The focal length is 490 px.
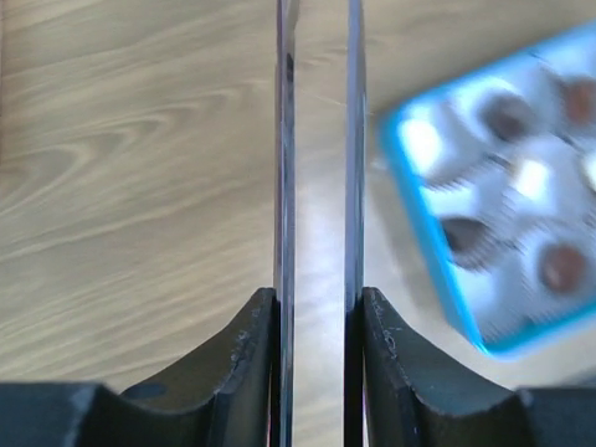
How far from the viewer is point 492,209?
0.34 m

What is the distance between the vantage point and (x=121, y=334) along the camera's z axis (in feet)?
1.19

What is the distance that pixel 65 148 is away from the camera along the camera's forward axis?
0.35 meters

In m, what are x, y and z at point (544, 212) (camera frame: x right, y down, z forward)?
(0.181, -0.008, 0.345)

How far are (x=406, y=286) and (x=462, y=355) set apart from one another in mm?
76

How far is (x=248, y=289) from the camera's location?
0.37 m

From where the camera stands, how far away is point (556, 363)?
385mm

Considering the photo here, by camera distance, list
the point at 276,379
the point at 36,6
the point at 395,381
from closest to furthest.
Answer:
1. the point at 395,381
2. the point at 276,379
3. the point at 36,6

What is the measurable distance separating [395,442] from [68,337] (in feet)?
1.13

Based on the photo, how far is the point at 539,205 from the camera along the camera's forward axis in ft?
1.13

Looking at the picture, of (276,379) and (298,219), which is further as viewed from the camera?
(298,219)

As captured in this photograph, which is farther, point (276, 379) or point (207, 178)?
point (207, 178)

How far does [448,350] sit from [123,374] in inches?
9.92

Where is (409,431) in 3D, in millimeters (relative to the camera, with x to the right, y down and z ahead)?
(15, 28, 63)

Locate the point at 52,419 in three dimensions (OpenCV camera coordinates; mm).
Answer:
(-17, 13, 34)

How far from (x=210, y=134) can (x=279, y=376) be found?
257 millimetres

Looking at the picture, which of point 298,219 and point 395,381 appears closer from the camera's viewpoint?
point 395,381

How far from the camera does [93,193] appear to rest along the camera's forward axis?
0.35m

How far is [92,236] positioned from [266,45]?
0.608ft

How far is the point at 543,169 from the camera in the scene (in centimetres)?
34.1

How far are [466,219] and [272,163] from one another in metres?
0.15

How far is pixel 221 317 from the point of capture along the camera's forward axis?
1.203 ft

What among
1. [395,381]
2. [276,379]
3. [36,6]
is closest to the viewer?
[395,381]
